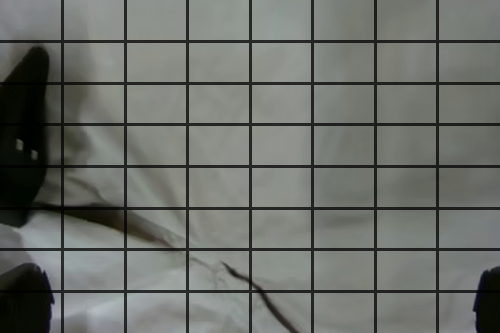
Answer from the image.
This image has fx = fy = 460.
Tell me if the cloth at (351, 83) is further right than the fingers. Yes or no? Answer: Yes
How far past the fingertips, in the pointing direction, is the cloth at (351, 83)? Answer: 14.4 centimeters
